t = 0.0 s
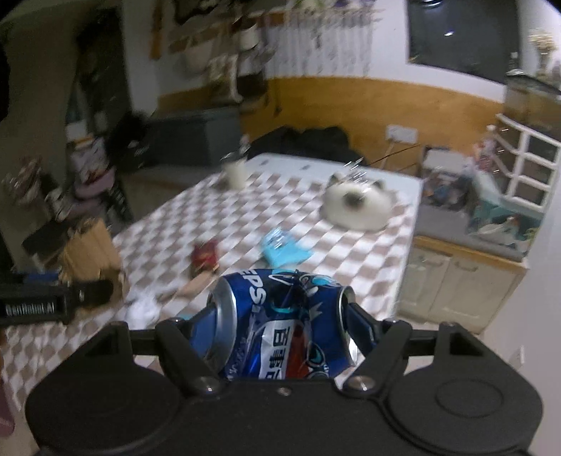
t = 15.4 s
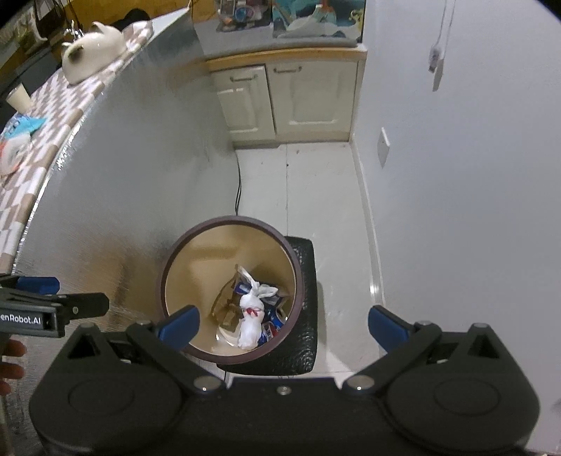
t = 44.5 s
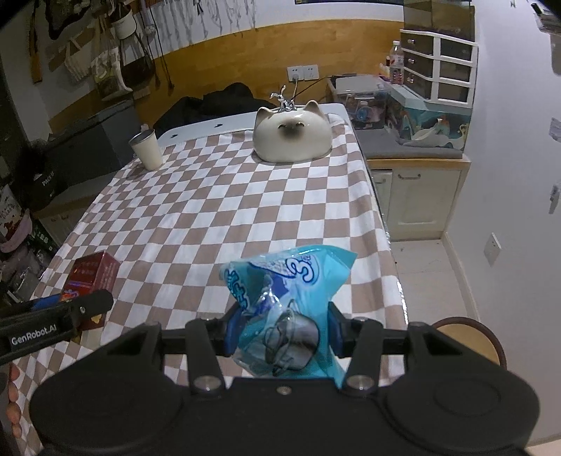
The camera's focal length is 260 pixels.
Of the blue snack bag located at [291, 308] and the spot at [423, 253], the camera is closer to the blue snack bag located at [291, 308].
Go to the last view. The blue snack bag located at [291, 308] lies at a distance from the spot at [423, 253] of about 130.9 centimetres.
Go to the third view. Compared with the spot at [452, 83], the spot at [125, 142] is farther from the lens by 59.5 centimetres.
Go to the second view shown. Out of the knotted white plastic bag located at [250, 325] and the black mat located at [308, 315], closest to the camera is the knotted white plastic bag.
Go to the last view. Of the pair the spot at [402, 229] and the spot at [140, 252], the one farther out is the spot at [402, 229].
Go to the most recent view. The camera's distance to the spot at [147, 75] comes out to 117.9 centimetres.
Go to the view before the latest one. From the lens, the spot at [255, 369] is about 60.6 centimetres away.
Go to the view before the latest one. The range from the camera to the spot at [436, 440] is 3.3 centimetres.
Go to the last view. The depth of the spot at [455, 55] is 62.0 centimetres.
